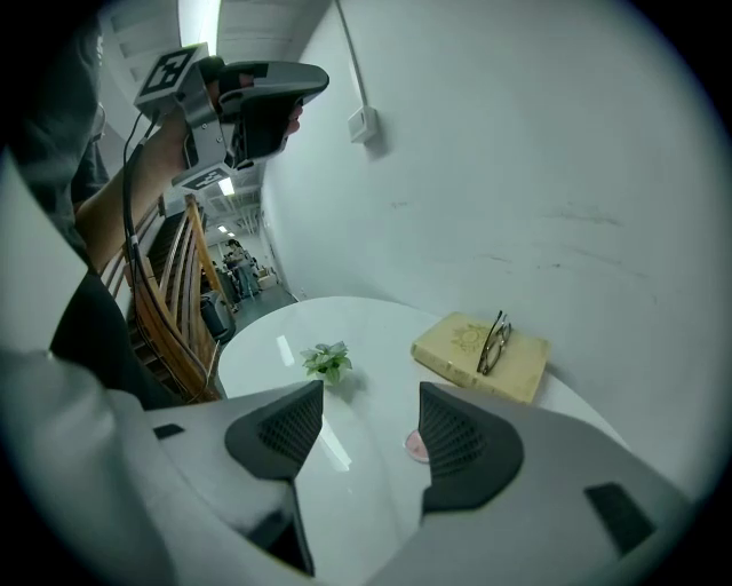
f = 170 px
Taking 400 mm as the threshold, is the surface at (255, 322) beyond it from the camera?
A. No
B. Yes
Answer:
B
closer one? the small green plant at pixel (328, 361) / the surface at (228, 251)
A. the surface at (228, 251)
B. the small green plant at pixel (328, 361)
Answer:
B
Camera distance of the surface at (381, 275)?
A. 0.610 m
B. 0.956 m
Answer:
A
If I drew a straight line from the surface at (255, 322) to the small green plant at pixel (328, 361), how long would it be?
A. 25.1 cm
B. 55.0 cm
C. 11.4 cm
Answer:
B
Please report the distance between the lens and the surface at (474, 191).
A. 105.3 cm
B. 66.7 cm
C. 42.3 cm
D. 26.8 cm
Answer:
D
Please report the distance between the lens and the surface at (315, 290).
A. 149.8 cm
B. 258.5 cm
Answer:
A
